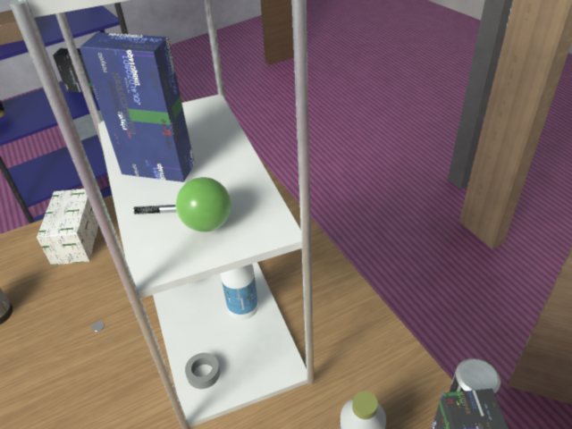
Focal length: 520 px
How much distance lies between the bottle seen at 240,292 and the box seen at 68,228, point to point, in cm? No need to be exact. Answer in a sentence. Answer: Measured in 3D, the distance from the bottle seen at 240,292 to the box seen at 68,228 is 37 centimetres.
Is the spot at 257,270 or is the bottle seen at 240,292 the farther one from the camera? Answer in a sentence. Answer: Of the pair the spot at 257,270 and the bottle seen at 240,292, the one farther out is the spot at 257,270.
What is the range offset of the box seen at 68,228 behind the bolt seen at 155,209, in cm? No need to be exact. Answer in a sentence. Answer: The box seen at 68,228 is farther from the camera than the bolt seen at 155,209 by 34 centimetres.
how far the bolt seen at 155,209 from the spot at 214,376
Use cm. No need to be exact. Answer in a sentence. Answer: Going straight from the bolt seen at 155,209 to the spot at 214,376 covers 30 centimetres.
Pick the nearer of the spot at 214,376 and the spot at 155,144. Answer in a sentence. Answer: For the spot at 214,376 versus the spot at 155,144, closer to the camera is the spot at 155,144.
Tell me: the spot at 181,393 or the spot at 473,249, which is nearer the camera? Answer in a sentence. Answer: Between the spot at 181,393 and the spot at 473,249, the one closer to the camera is the spot at 181,393.
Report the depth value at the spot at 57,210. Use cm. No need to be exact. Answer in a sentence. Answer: The spot at 57,210 has a depth from the camera of 100 centimetres.
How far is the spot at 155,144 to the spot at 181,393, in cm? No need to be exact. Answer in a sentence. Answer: Taking depth into account, the spot at 155,144 and the spot at 181,393 are 38 centimetres apart.
